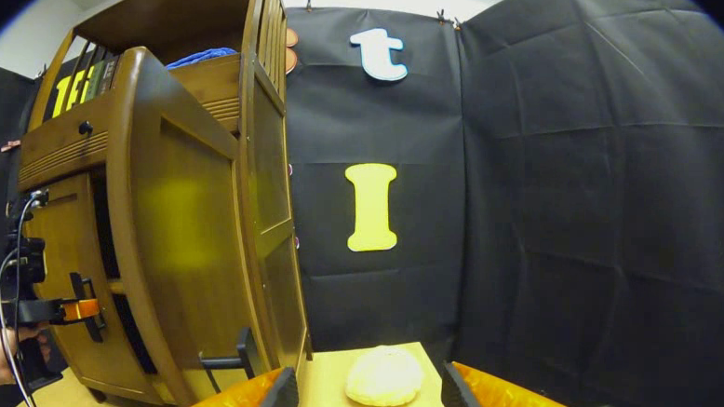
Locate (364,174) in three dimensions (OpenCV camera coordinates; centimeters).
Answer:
(0.8, -11.3, 101.3)

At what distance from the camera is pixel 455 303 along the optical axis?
1114 mm

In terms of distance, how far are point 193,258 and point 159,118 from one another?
113 mm

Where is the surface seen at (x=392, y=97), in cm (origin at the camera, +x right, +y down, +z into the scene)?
(10.9, -44.6, 103.3)

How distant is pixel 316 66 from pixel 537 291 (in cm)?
112.5

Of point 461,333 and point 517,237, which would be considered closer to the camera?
point 517,237

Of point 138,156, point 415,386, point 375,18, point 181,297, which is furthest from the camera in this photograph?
point 375,18

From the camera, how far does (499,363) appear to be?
2.768ft

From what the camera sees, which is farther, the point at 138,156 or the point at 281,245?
the point at 281,245

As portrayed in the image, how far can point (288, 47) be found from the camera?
94.1 centimetres

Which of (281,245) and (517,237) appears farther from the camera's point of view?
(517,237)

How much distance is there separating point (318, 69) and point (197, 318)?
1.03 metres

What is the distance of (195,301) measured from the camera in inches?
6.69

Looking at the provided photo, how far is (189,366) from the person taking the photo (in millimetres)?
124

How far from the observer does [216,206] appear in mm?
272

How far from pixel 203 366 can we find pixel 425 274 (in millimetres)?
1017

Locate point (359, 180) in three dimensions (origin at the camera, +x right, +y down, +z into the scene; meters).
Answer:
(-0.008, -0.090, 1.009)

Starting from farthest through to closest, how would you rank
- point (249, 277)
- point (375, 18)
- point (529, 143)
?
point (375, 18) > point (529, 143) > point (249, 277)

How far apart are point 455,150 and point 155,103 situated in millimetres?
1083

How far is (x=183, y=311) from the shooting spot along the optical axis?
14.5 centimetres

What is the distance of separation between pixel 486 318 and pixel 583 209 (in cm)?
58.6

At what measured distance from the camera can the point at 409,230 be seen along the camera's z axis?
3.467 ft

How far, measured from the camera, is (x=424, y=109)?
3.483 feet
